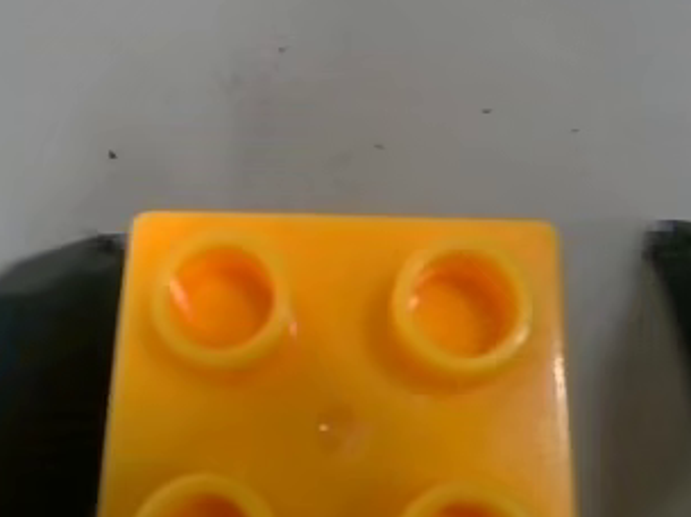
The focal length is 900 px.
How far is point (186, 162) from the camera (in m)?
0.102
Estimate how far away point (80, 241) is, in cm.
9.7
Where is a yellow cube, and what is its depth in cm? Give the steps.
Pixel: (338, 509)
Opposite edges: (106, 447), (570, 460)
Span in pixels = √((570 - 106)² + (460 - 447)²) = 464 px
True span ≈ 3.5 cm
Depth = focal length · true span / span in pixels = 900 · 3.5 / 464 = 6.8 cm
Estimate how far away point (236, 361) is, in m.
0.068
